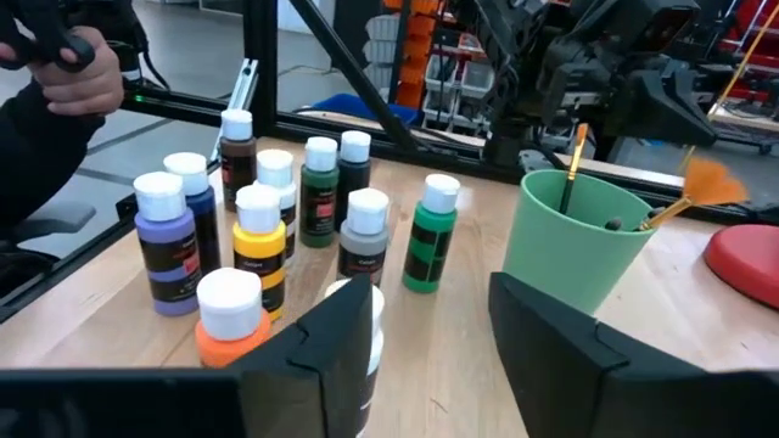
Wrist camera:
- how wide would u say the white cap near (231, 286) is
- approx. 25 millimetres
